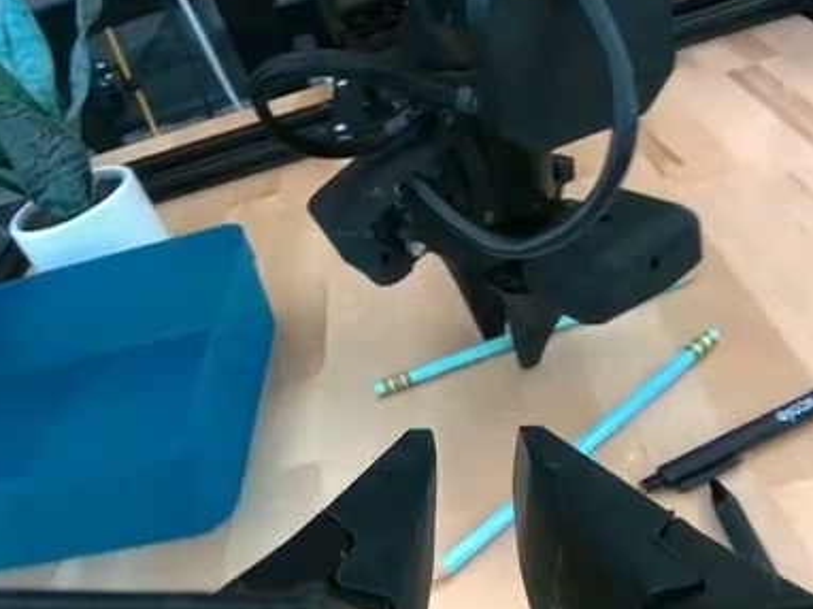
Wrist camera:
Which side of the photo is the blue tray located at (28,437) on, right or left?
1: right
2: left
-> 2: left
If the camera panned right, would the blue tray located at (28,437)'s distance from the centre of the view grow?
1: yes
2: no
-> 1: yes
